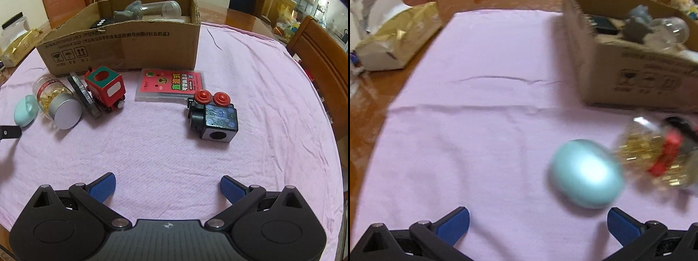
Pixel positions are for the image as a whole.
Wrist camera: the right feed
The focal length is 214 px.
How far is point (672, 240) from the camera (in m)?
0.076
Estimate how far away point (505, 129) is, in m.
0.193
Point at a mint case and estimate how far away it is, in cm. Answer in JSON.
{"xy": [586, 173], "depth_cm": 15.1}
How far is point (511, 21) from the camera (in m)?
0.308
